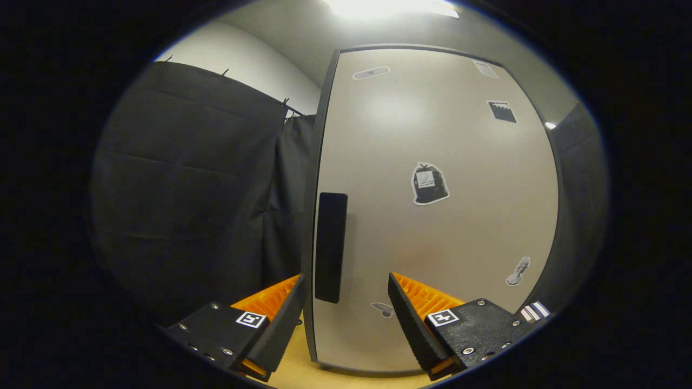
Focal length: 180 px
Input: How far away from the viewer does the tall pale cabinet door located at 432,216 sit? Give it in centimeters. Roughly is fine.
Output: 17 cm or so.
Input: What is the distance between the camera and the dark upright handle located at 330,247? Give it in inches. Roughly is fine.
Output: Around 7 in.
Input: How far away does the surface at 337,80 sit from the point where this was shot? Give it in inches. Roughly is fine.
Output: About 9 in from the camera.
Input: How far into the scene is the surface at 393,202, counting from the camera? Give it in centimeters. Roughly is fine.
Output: Estimated at 19 cm.
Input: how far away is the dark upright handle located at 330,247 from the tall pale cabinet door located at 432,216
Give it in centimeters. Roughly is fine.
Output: Somewhere around 12 cm.
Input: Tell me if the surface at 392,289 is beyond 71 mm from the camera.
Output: yes
